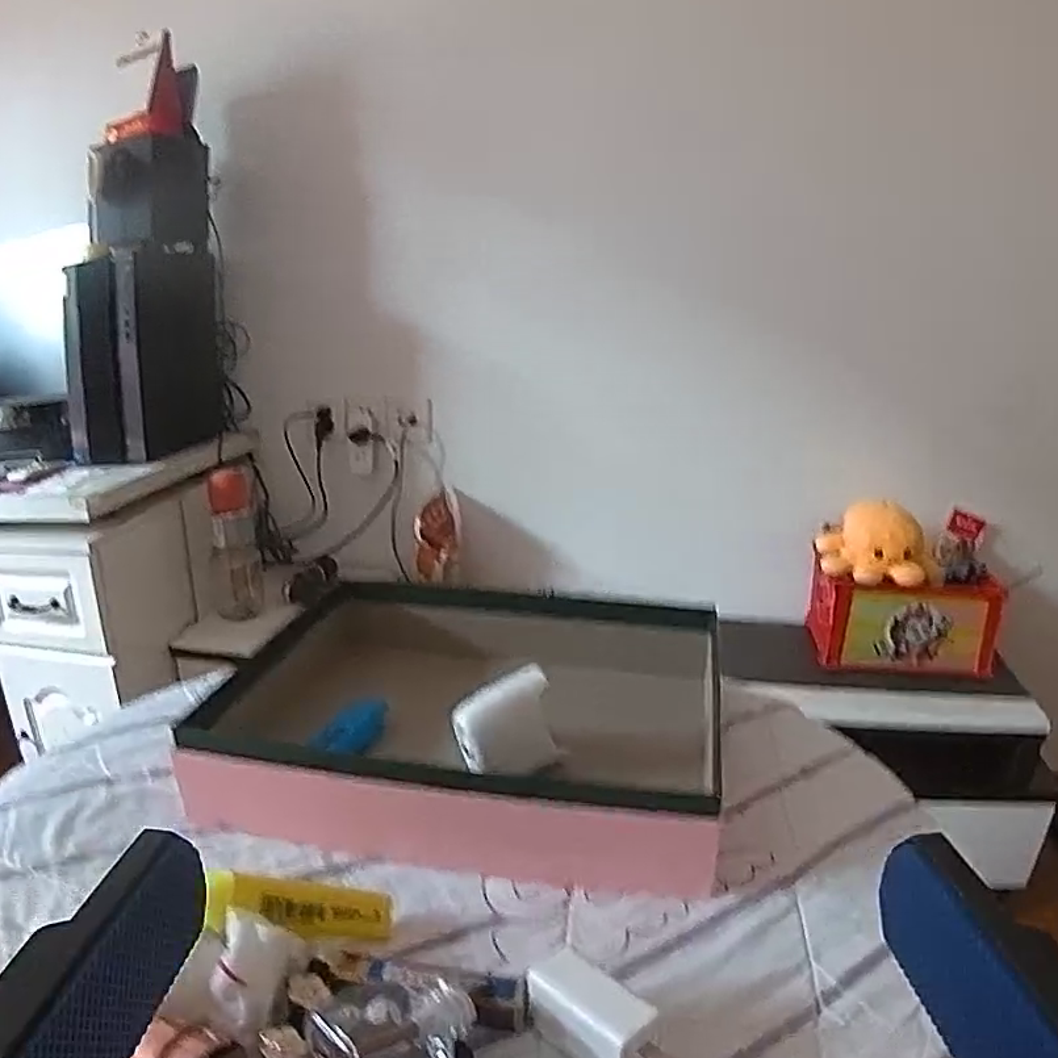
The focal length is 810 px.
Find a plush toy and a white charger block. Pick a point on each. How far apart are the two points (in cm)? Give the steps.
Plush toy: at (877, 544), depth ≈ 123.4 cm
White charger block: at (504, 734), depth ≈ 43.0 cm
Offset in the image plane ≈ 59.6 cm
Depth offset = 123.4 - 43.0 = 80.4 cm
Straight-line distance = sqrt(offset in the image plane^2 + depth offset^2) = sqrt(59.6^2 + 80.4^2) = 100.1 cm
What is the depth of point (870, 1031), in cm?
27.2
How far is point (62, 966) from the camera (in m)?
0.071
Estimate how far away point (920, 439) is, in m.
1.344
